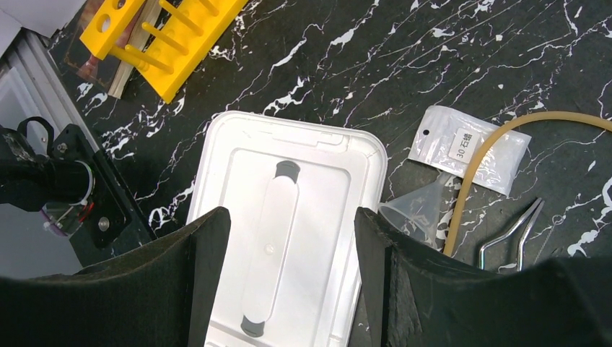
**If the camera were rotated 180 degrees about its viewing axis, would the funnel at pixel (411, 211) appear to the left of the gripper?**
yes

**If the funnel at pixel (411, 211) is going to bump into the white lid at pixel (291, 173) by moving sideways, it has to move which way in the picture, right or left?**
left

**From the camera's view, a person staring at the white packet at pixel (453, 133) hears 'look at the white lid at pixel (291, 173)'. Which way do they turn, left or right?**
left

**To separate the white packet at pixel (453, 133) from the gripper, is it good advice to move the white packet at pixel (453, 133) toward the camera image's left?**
no

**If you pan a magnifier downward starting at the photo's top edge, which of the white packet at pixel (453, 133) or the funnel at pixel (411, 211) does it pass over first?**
the white packet

